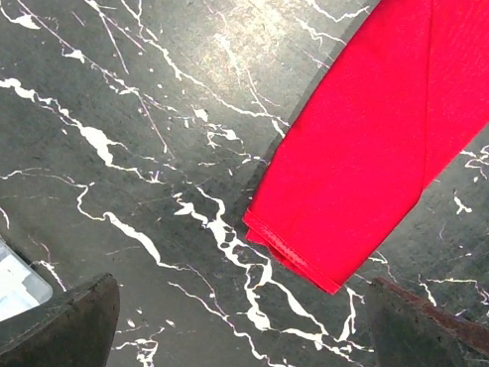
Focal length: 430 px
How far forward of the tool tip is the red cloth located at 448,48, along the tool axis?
roughly 15.2 centimeters
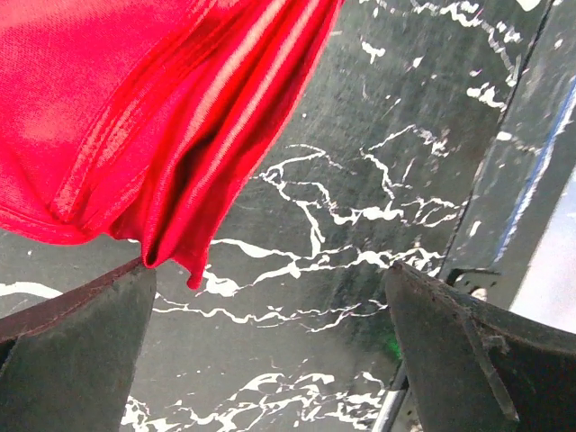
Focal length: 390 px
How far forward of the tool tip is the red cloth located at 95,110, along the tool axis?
roughly 5.6 centimeters
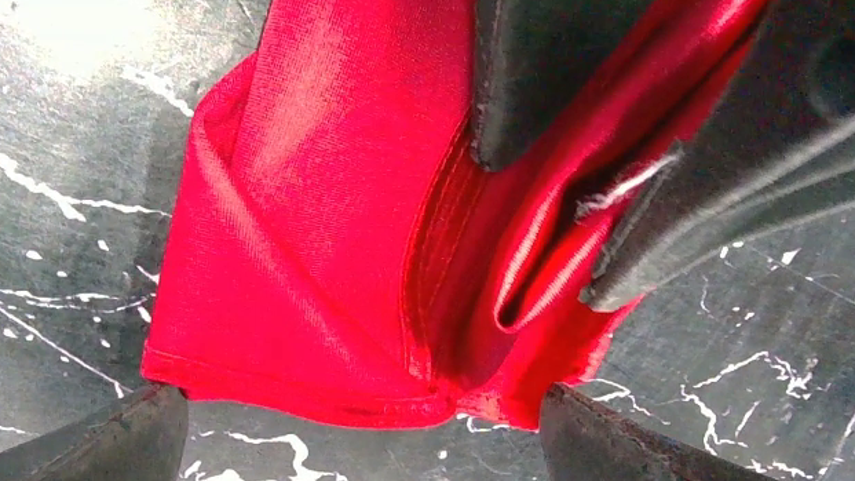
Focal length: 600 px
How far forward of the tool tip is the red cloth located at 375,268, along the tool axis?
roughly 2.1 centimeters
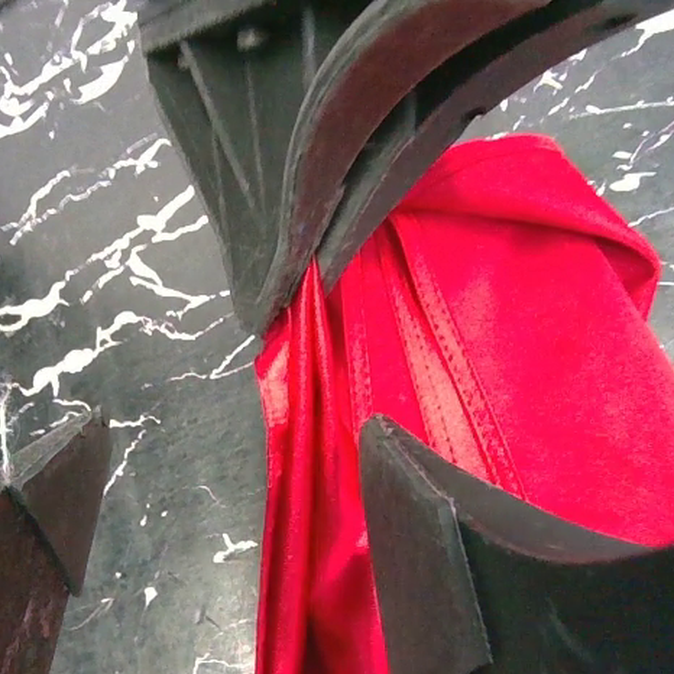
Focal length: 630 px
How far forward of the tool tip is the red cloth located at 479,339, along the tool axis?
roughly 5.0 centimeters
